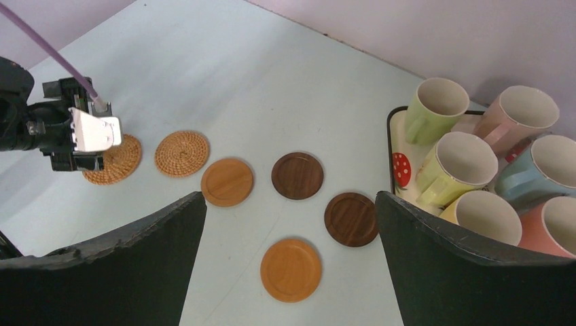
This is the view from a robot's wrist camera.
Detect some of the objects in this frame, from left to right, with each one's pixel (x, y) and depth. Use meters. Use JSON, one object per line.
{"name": "brown wooden coaster", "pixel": [181, 153], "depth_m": 0.533}
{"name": "brown wooden coaster", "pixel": [227, 182], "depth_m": 0.503}
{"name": "brown wooden coaster", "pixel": [291, 269], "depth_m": 0.433}
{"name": "brown wooden coaster", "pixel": [295, 175], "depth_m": 0.508}
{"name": "brown wooden coaster", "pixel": [350, 218], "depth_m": 0.468}
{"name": "green mug", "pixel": [438, 104], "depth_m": 0.491}
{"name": "yellow mug", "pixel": [459, 163], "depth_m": 0.425}
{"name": "yellow mug", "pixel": [484, 213], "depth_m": 0.392}
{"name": "pink mug", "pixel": [519, 113], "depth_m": 0.457}
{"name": "blue mug", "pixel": [546, 170], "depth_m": 0.416}
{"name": "pink mug", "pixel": [549, 228], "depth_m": 0.392}

